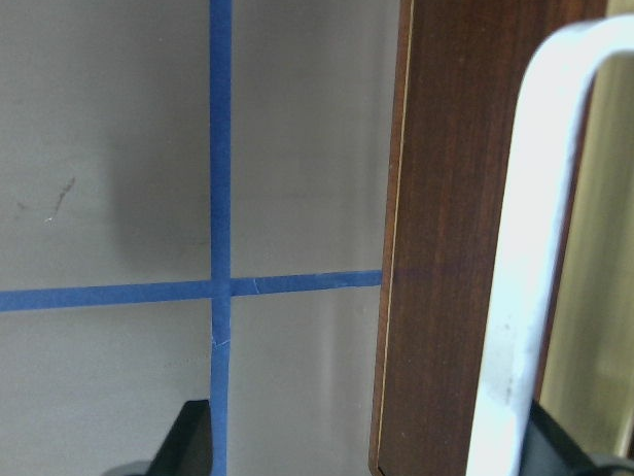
What is the depth value of the point at (269, 205)? Tell me briefly.
=> Approximately 9.9 in.
Pick the farther one: the point at (559, 433) or the point at (554, 17). Tell me briefly.
=> The point at (554, 17) lies farther out.
What depth does the camera see the point at (601, 164) at? Tell me briefly.
=> It's 5.3 in away.
I'm trying to tell which is farther from the camera, the point at (557, 370) or the point at (150, 134). Tell me briefly.
=> Looks like the point at (150, 134).
How far is the point at (55, 206) from where the picture was taken? Tell me briefly.
=> Close to 8.6 in.
